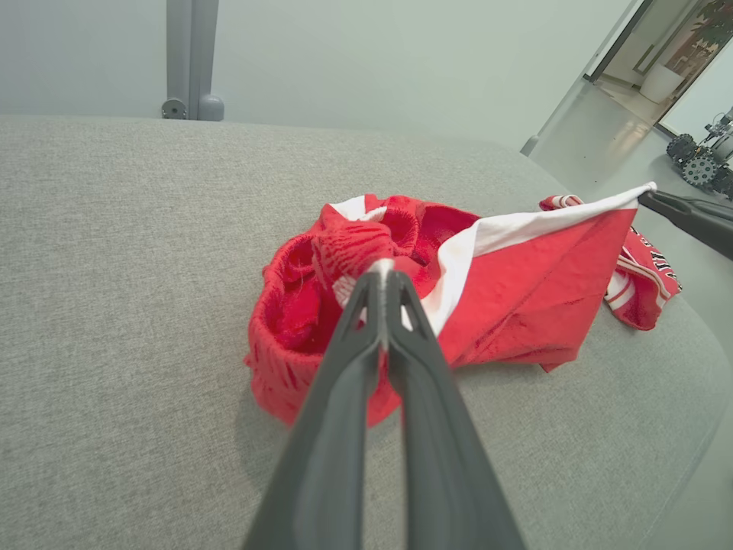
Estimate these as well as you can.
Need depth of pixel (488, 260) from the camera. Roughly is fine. about 21cm
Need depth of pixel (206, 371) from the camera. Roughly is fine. about 20cm
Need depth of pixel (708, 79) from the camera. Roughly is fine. about 300cm
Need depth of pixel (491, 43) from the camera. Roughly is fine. about 77cm
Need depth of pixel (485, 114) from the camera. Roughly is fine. about 93cm
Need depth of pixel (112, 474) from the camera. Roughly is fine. about 16cm
